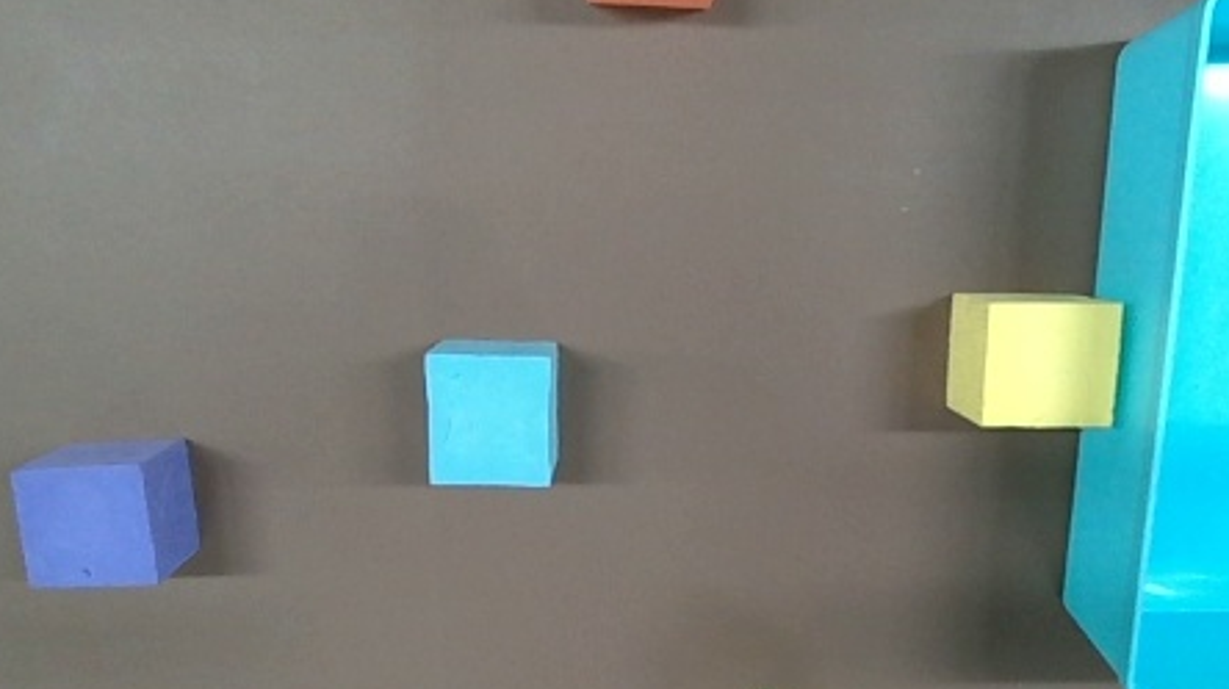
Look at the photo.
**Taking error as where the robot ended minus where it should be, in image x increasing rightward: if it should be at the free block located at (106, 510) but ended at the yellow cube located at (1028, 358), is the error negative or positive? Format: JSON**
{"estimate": "positive"}

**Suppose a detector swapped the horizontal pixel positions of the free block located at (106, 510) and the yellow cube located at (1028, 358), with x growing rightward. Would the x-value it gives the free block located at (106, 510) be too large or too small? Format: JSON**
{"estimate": "too large"}

